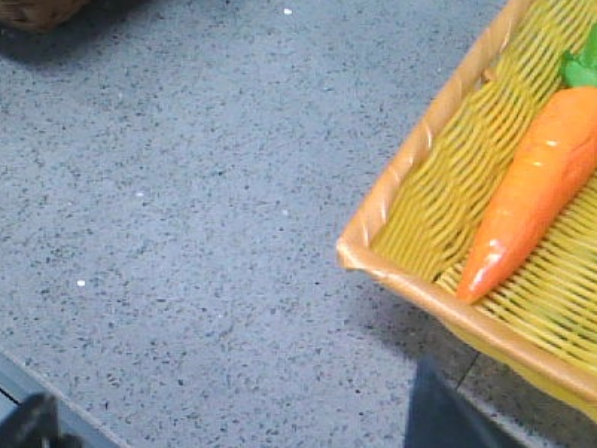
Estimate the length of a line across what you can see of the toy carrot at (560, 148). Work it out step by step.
Physical size ≈ 3.6 cm
Edge pixels: (529, 129), (593, 169)
Size in the image = √((593 - 529)² + (169 - 129)²) = 75 px
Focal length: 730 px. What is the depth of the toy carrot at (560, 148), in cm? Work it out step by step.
Depth = focal length · physical size / size in the image = 730 · 3.6 / 75 = 35.0 cm
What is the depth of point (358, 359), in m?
0.342
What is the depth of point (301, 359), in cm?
34.3
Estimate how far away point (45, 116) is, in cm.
44.0
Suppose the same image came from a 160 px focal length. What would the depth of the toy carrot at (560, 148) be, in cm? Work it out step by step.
Depth = focal length · physical size / size in the image = 160 · 3.6 / 75 = 7.7 cm
